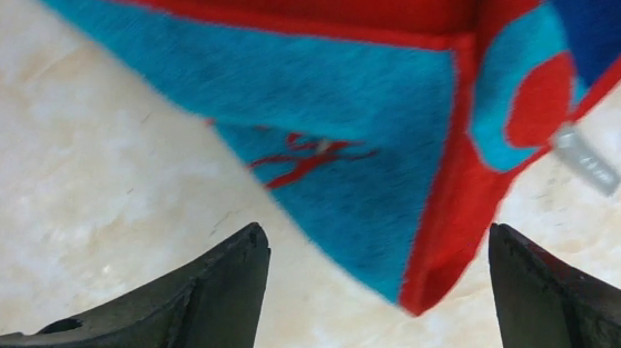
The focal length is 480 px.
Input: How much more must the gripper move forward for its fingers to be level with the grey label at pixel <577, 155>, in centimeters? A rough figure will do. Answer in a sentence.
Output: In the gripper's forward direction, the gap from the tips to the grey label at pixel <577, 155> measures 8 centimeters.
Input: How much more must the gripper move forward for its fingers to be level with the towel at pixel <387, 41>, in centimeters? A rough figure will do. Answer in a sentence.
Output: In the gripper's forward direction, the gap from the tips to the towel at pixel <387, 41> measures 8 centimeters.
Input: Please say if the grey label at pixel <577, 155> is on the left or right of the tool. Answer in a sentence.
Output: From the hand's current position, the grey label at pixel <577, 155> is to the right.
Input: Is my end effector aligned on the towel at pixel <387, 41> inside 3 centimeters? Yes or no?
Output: yes
